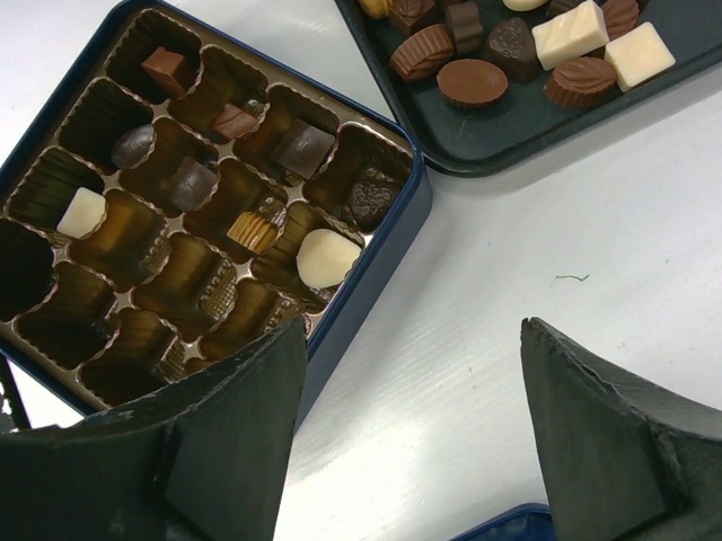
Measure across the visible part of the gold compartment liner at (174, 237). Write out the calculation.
Real span ≈ 17.7 cm
Endpoints: (73, 391), (284, 72)
Span in the image = √((284 - 73)² + (391 - 72)²) = 382 px
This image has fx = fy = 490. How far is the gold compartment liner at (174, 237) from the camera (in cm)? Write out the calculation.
Distance from the camera = focal length × real span / span in the image = 490 × 17.7 / 382 = 22.7 cm
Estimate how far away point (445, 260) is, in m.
0.265
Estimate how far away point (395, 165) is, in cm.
23.7
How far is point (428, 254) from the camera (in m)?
0.266
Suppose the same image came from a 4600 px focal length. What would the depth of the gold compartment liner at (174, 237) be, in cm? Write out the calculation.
Distance from the camera = focal length × real span / span in the image = 4600 × 17.7 / 382 = 213.1 cm
